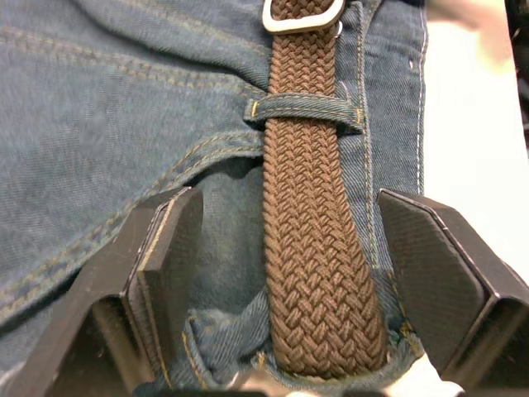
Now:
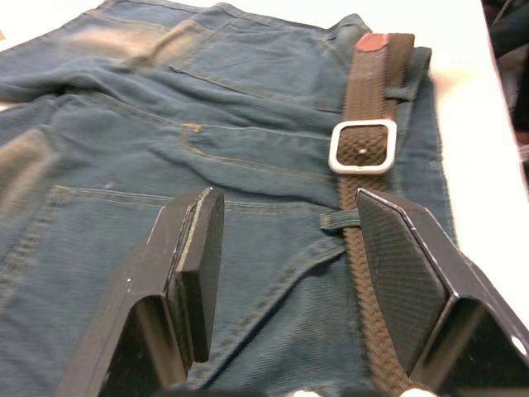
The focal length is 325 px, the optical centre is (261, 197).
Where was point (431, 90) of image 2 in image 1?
out of view
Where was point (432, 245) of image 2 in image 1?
on the gripper
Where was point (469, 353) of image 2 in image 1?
on the gripper
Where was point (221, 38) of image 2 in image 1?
out of view
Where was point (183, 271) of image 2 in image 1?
on the gripper
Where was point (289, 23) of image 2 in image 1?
out of view
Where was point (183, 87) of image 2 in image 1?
out of view
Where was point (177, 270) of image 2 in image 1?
on the gripper
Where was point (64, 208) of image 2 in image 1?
out of view
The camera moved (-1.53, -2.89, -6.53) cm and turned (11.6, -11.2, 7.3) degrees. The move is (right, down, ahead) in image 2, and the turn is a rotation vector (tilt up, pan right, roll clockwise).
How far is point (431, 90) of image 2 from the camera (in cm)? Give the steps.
Same point in image 1: out of view, so can't triangulate
Estimated depth ≈ 30.6 cm
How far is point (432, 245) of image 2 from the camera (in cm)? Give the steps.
Same point in image 1: it moves with the camera, so can't triangulate
Estimated depth ≈ 6.6 cm
